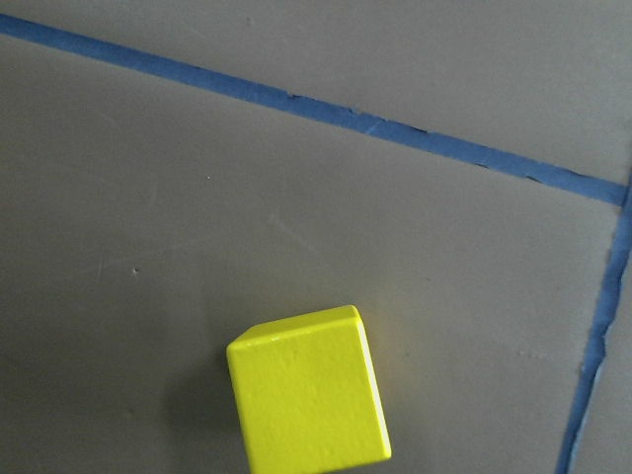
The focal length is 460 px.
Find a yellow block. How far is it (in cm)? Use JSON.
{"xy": [301, 369], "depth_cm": 16.2}
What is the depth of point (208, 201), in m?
0.22
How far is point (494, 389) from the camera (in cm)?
20.8
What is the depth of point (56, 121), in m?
0.22
